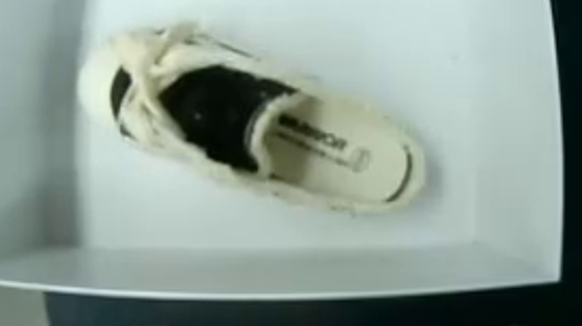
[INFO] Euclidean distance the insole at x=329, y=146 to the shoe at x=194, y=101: 9.7 cm
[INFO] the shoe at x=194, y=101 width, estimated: 7.6 cm
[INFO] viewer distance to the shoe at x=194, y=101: 28.2 cm
